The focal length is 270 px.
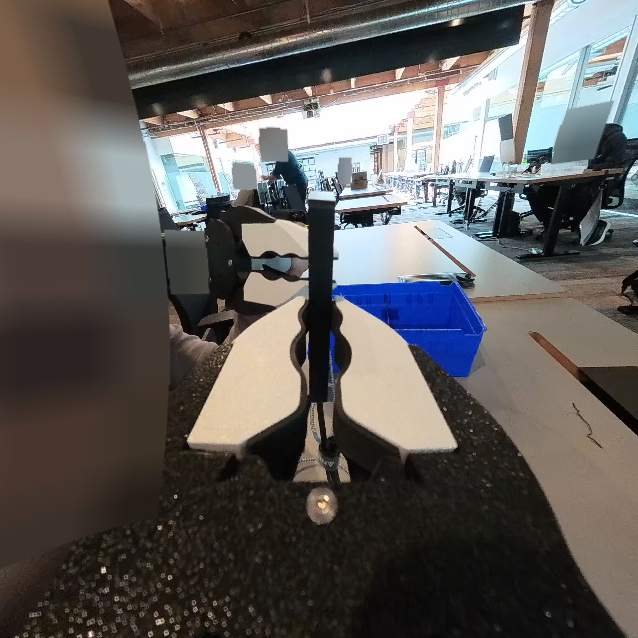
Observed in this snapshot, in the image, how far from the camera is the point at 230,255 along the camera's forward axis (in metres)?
0.239

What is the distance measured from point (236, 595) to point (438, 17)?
17.774 feet

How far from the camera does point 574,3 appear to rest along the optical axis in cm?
344.1

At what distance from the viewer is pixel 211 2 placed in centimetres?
344.4

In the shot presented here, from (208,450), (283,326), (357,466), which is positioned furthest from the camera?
(357,466)

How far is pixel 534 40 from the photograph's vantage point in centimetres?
365.7

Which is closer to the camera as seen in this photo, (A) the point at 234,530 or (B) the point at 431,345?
(A) the point at 234,530

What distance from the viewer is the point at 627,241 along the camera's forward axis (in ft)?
9.689

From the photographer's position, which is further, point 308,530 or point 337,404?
point 337,404

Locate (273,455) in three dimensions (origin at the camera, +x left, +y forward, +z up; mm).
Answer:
(12, 70, -36)

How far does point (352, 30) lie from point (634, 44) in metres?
3.791

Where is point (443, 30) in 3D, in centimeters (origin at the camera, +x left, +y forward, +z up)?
(-175.0, 376.5, 405.9)

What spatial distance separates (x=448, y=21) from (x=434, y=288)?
17.566ft

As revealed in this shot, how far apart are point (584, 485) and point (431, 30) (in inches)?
222.38

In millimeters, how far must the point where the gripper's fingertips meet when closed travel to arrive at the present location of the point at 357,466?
282

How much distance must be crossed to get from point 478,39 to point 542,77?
223.6 cm

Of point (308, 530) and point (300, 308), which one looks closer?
point (308, 530)

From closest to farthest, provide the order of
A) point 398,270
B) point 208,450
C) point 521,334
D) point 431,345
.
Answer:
point 208,450
point 431,345
point 521,334
point 398,270

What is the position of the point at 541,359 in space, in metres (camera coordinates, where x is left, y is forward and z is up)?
(-0.401, 0.481, -0.073)

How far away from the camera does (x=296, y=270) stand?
273mm

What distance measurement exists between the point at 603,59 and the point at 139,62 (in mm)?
7064

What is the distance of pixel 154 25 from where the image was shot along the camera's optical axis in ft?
12.046

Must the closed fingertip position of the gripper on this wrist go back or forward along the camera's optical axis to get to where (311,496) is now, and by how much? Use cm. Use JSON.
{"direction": "back", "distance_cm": 9.3}

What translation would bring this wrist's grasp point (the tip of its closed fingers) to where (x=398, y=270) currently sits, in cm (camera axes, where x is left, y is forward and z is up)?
(-28.4, 81.3, 16.5)

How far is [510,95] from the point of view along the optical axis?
453.5 cm

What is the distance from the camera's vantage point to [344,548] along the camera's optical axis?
4.4 cm

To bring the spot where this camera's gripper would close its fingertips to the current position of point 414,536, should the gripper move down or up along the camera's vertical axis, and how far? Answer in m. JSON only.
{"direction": "down", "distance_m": 0.047}
